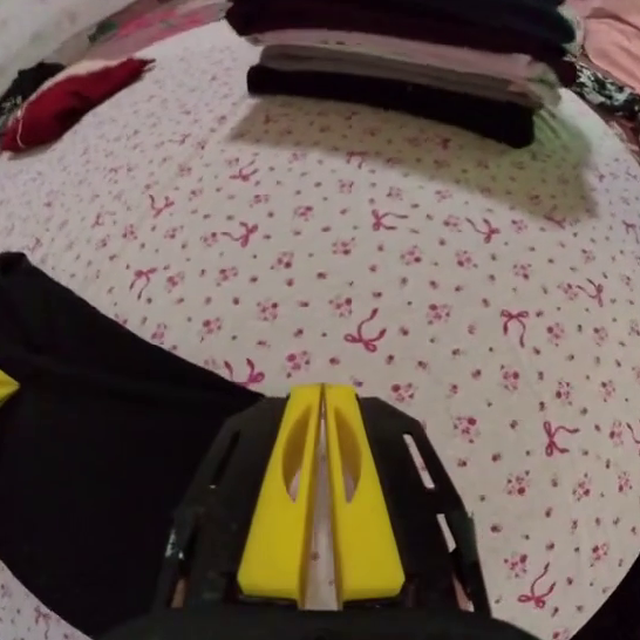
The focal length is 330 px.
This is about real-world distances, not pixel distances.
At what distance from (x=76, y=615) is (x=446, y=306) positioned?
1.363 ft

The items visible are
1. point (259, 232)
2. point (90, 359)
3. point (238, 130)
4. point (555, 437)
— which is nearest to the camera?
point (555, 437)

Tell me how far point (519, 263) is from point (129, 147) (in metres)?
0.540

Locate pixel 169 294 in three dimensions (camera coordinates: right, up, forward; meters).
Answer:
(-0.139, 0.027, 0.288)

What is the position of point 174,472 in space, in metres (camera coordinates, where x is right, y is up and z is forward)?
(-0.105, -0.105, 0.201)

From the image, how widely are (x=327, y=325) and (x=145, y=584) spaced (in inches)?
9.79

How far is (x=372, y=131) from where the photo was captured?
0.372 meters

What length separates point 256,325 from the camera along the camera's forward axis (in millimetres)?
264

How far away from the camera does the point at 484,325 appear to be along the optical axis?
9.81 inches

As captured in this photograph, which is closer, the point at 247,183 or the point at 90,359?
the point at 90,359

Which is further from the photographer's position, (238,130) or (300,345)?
(238,130)

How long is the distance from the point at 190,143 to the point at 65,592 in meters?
0.525

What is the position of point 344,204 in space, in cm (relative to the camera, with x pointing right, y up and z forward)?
(2.3, 11.4, 31.7)

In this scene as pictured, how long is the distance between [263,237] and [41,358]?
0.250 metres

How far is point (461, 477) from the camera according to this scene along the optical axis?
0.650ft

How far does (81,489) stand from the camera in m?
0.201

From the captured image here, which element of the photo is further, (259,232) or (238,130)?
(238,130)

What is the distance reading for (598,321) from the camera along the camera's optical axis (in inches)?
9.60

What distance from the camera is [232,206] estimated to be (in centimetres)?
33.0

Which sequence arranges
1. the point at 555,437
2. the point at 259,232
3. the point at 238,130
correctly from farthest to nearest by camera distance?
the point at 238,130 → the point at 259,232 → the point at 555,437

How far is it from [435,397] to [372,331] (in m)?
0.070

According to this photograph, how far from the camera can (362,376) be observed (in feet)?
0.779

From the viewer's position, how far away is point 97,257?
0.326 meters
